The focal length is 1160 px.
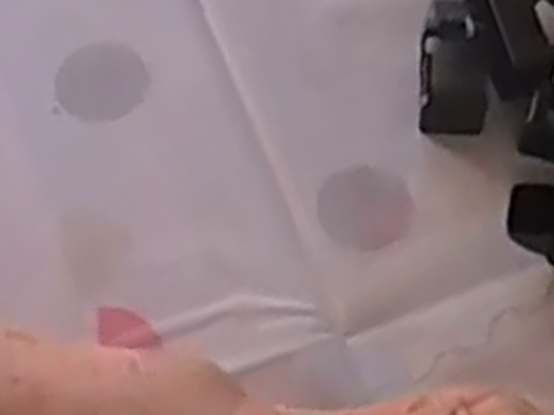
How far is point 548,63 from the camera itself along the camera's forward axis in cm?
38.7

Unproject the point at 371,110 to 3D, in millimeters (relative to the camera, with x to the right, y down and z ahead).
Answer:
(33, -33, 400)

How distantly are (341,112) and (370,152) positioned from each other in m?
0.018

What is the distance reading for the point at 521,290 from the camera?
1.217 feet

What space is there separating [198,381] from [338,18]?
17.2cm

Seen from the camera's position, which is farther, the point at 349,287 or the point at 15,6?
the point at 15,6

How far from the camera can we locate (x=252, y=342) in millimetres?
362

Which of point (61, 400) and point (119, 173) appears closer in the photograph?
point (61, 400)

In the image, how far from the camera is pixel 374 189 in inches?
15.39

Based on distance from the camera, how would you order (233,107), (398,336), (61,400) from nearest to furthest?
(61,400) → (398,336) → (233,107)

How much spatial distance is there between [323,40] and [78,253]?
0.115 meters

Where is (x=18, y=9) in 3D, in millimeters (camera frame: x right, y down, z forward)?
(-91, -70, 423)

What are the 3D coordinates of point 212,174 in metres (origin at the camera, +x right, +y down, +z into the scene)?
(-0.022, -0.011, 0.393)

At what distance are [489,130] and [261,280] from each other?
94mm

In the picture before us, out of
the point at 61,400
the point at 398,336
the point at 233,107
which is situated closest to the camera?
the point at 61,400

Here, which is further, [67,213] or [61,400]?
[67,213]

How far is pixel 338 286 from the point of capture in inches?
14.75

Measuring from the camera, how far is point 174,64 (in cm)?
41.5

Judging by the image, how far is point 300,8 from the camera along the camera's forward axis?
42.1 cm

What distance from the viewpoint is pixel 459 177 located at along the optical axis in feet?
1.284

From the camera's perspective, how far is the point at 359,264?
0.379m

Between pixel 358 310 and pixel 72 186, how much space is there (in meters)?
0.105

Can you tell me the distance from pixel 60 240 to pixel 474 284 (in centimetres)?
13.6
